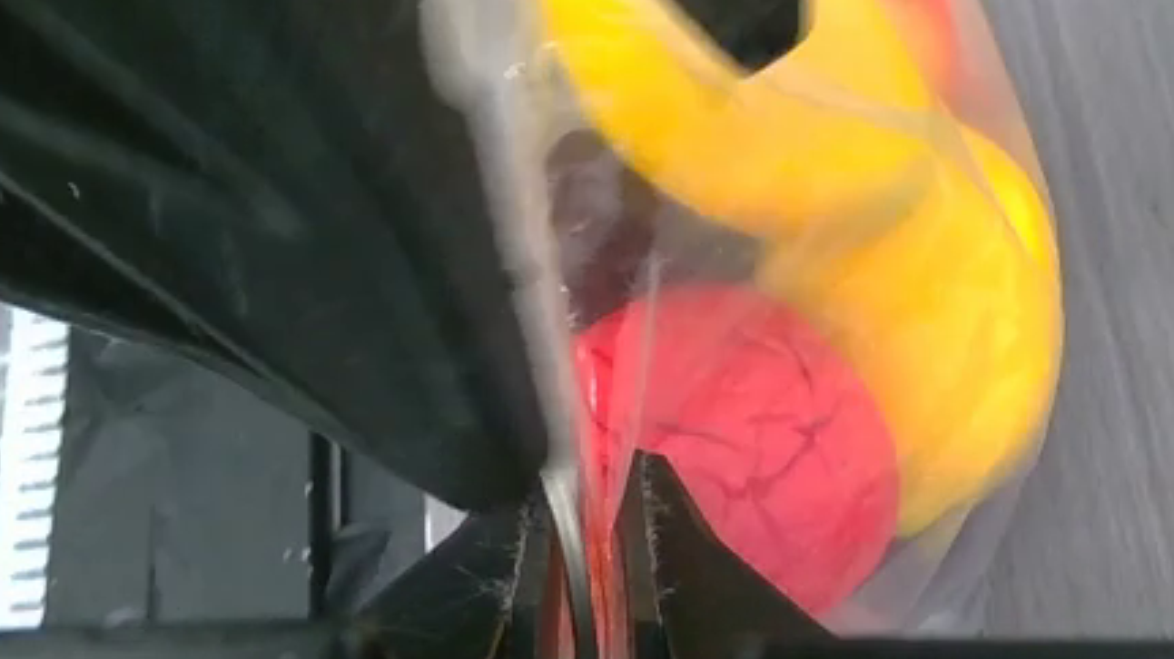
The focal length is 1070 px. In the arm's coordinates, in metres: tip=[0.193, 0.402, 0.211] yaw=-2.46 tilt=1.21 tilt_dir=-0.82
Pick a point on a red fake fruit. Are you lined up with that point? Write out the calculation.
Red fake fruit: at (766, 426)
Going straight down, the gripper lands at: (596, 473)
Offset right in the picture ≈ 0.023 m
Offset up in the picture ≈ 0.012 m
Picture right, in the arm's axes = (cos(yaw), sin(yaw)) = (cos(-2.46), sin(-2.46)) = (-0.777, -0.630)
Picture up, in the arm's axes = (-sin(yaw), cos(yaw)) = (0.630, -0.777)
Move = offset right × picture right + offset up × picture up = 0.023 × (-0.777, -0.630) + 0.012 × (0.630, -0.777) = (-0.010, -0.024) m
Target = tip + move = (0.193, 0.402) + (-0.010, -0.024) = (0.183, 0.378) m
Length of the move = √((-0.010)² + (-0.024)²) = 0.026 m
Lined up (within 0.02 m)? 0.026 ≥ 0.02, so no
